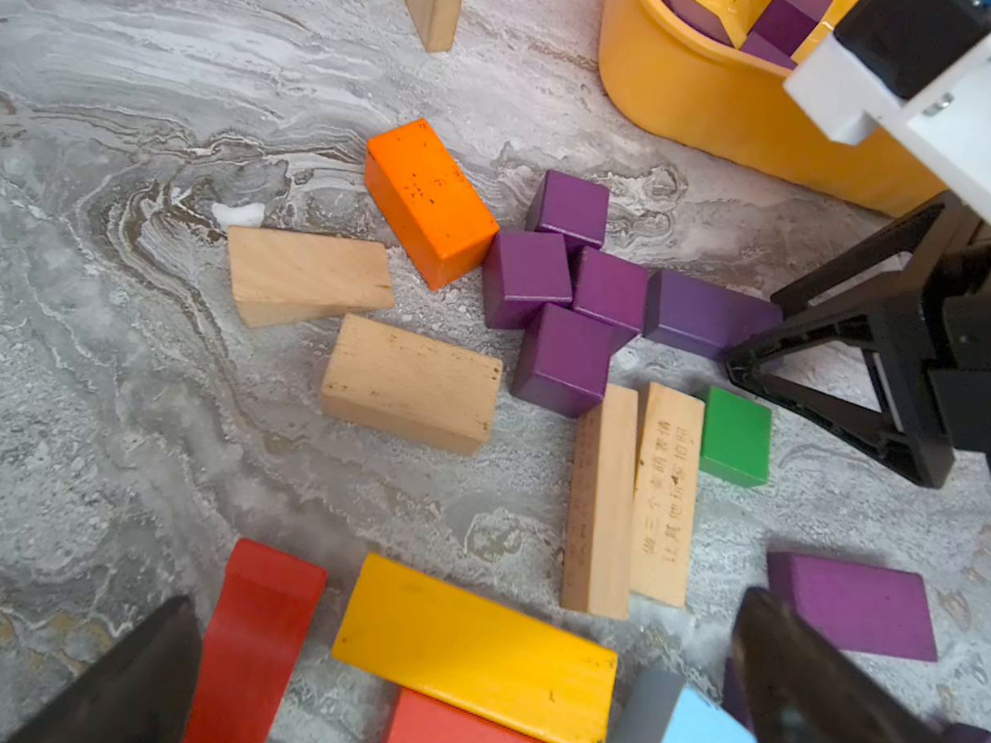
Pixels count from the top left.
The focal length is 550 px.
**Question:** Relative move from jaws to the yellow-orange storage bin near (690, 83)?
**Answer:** right: 10.3 centimeters, up: 6.0 centimeters, forward: 20.9 centimeters

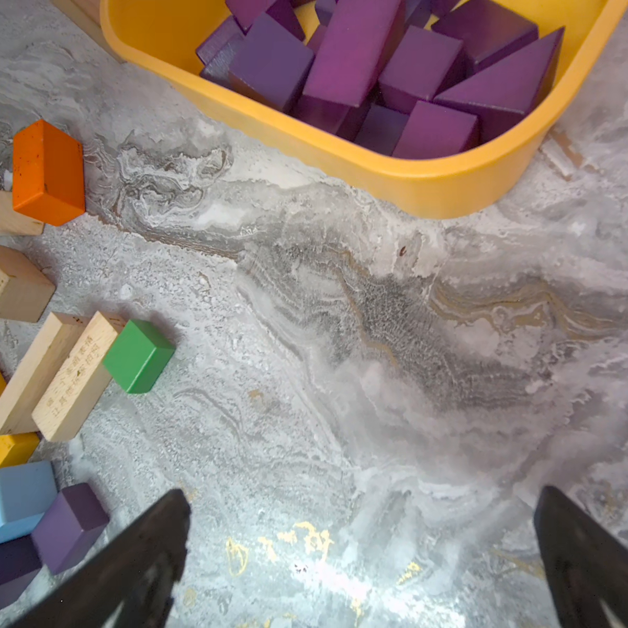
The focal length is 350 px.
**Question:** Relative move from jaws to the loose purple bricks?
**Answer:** left: 15.9 centimeters, down: 10.0 centimeters, forward: 6.1 centimeters

